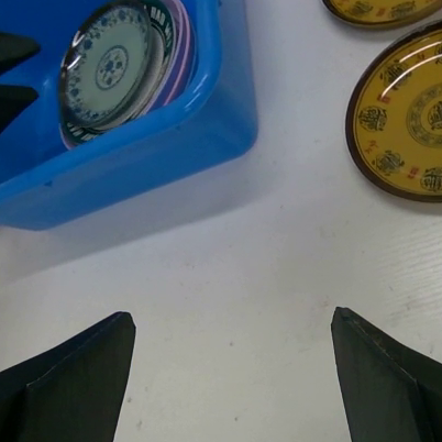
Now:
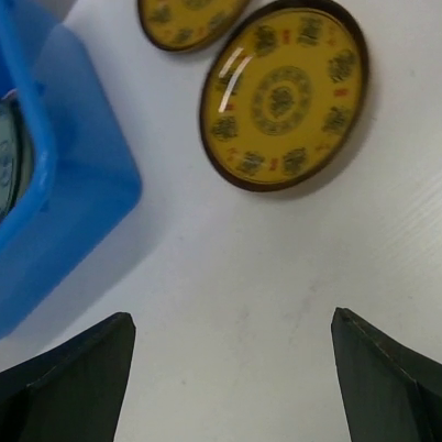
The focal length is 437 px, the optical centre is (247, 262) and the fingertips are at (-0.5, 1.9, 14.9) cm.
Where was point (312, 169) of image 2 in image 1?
out of view
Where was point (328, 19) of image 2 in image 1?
out of view
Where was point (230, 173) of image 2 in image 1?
[365, 164]
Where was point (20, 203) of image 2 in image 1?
[153, 115]
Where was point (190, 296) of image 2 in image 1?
[271, 265]
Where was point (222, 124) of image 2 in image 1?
[371, 113]
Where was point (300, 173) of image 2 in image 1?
[440, 192]
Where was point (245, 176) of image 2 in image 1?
[379, 173]
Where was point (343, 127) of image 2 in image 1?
out of view
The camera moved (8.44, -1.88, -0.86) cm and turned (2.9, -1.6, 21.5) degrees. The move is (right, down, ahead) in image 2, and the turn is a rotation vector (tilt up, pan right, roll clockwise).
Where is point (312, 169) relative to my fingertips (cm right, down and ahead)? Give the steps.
Same point in image 1: out of view, so can't triangulate
Depth by eye ≈ 31.5 cm
Right of the camera = (x - centre x) × depth / focal length = (312 - 247) × 31.5 / 437 = 4.7 cm
Down from the camera = (y - centre y) × depth / focal length = (169 - 262) × 31.5 / 437 = -6.7 cm
Offset = (right, down, depth) - fingertips = (4.7, -6.7, 31.5) - (-0.5, 1.9, 14.9) = (5.2, -8.6, 16.6) cm
Is that point where the fingertips would close? no
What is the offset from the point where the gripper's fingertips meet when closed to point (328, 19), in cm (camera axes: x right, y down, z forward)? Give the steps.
Same point in image 1: out of view, so can't triangulate
Depth by eye ≈ 31.5 cm
Right of the camera ≈ 5.9 cm
Down from the camera ≈ -17.8 cm
Offset = (right, down, depth) - fingertips = (5.9, -17.8, 31.5) - (-0.5, 1.9, 14.9) = (6.4, -19.7, 16.6) cm
Is that point where the fingertips would close? no
